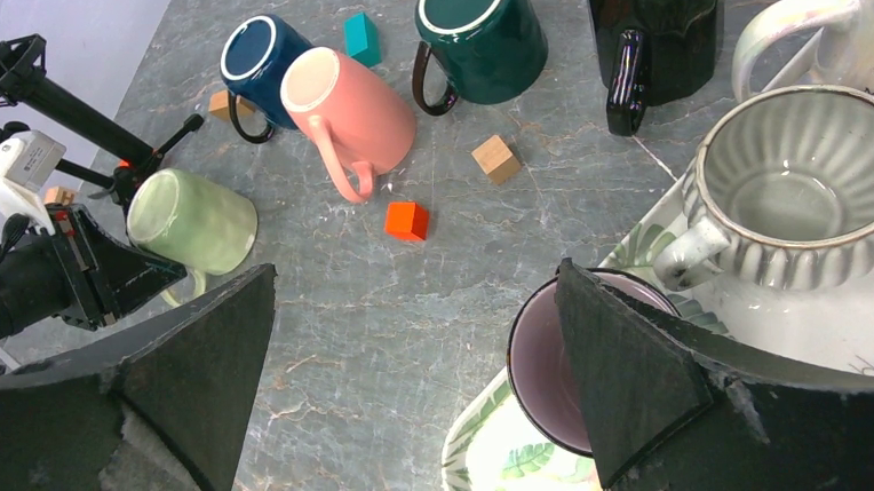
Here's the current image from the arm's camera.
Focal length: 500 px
If the robot shifts sideways to the camera's left, does it go toward or away from the grey ribbed mug near (795, 188)? Away from
If the camera photo were rotated 360 degrees, which side of the navy mug near (262, 68) would the dark green mug near (481, 28) appear on: left or right? Right
If a laser pointer's dot moved from the dark green mug near (481, 28) to the navy mug near (262, 68) on a screen displaying this picture, would it travel right or left? Left
Suppose the lens is sharp at the distance of the purple mug near (537, 365). Is the navy mug near (262, 68) blurry from being behind the focus or in front of the focus? Behind the focus
